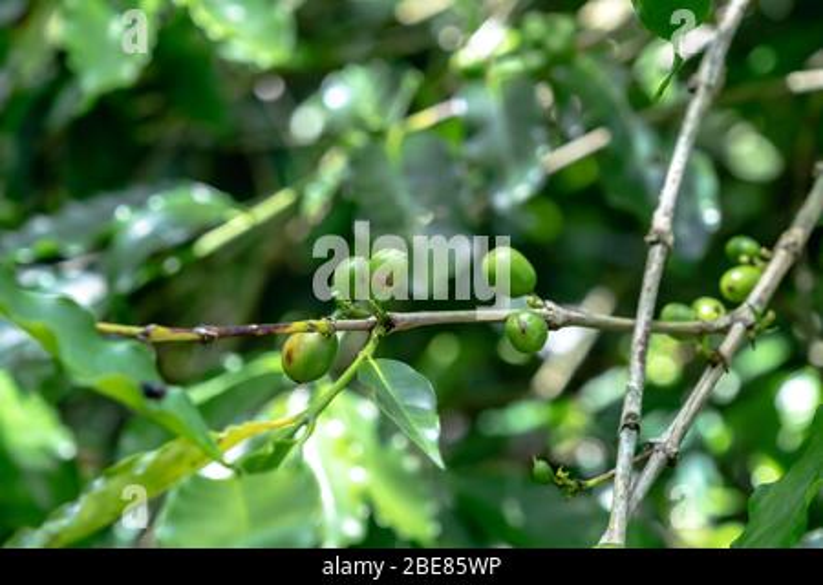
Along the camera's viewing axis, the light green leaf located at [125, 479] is 613 millimetres out.
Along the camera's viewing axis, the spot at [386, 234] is 760 millimetres out.
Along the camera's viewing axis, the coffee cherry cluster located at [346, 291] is 545 millimetres out.
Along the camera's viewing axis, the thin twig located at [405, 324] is 529 millimetres out.
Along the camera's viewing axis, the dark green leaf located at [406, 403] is 543 millimetres out.
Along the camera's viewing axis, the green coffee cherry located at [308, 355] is 534 millimetres out.
